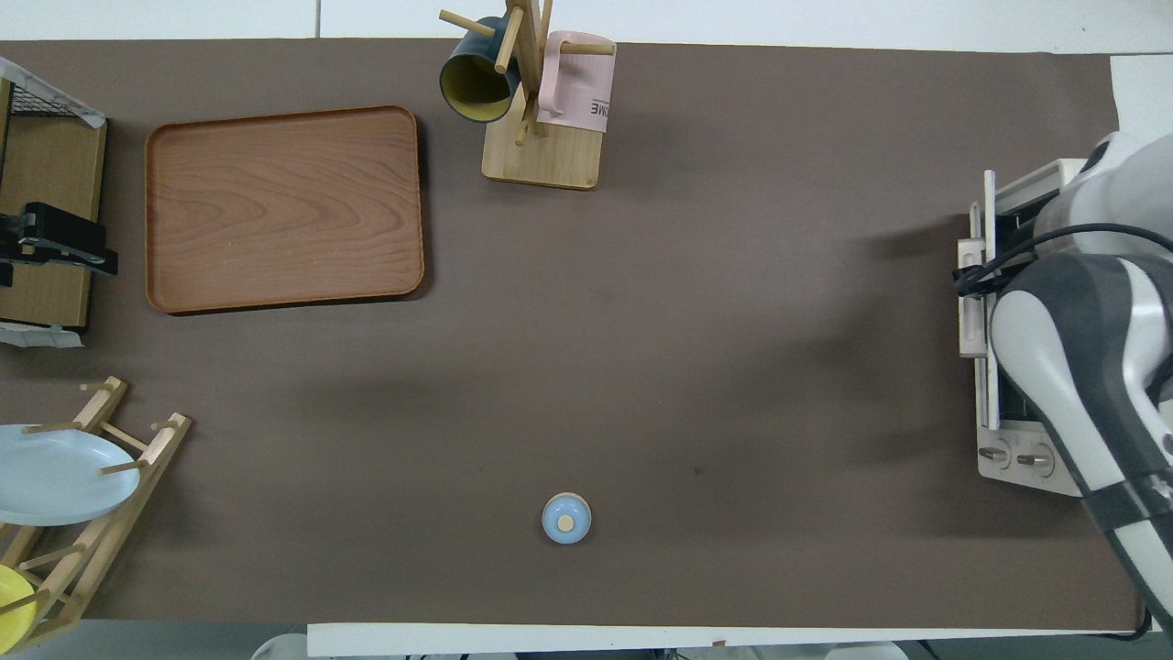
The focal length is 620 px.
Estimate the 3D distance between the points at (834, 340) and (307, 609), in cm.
78.4
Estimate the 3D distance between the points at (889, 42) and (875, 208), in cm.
24.1
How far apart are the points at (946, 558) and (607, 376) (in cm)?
50.6
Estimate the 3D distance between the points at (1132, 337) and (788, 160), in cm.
56.2
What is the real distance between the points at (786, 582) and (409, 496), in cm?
51.2
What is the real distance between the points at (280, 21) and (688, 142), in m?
0.606
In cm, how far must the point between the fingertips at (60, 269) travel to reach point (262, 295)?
30.8
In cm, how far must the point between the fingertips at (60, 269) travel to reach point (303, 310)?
31.8
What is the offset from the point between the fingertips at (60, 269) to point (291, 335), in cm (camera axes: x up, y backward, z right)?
-5.9, -30.9, 5.3
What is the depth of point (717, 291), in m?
0.855
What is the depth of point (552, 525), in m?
0.803
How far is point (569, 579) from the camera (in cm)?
82.1
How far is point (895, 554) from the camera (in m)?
0.827
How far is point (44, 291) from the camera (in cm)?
84.2
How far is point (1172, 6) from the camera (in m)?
0.889
